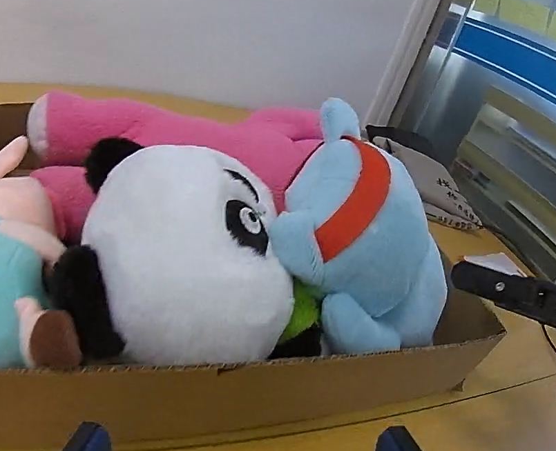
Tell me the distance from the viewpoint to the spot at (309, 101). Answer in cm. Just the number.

98.1

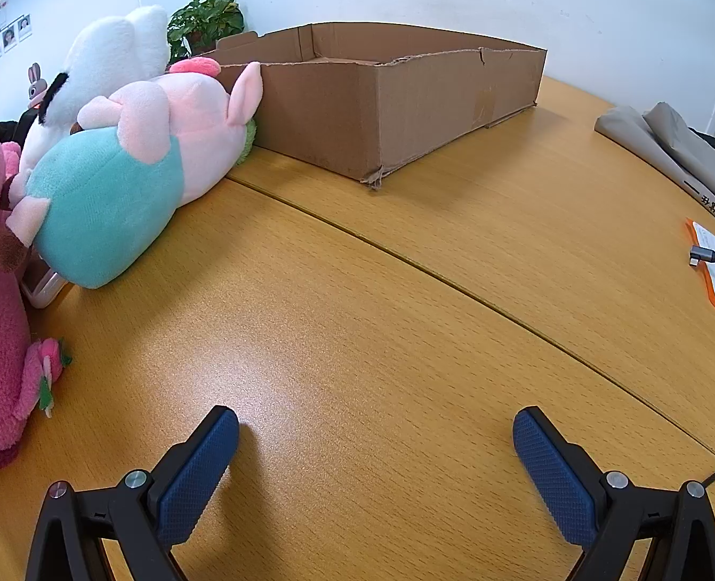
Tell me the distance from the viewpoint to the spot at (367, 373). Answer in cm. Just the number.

12.3

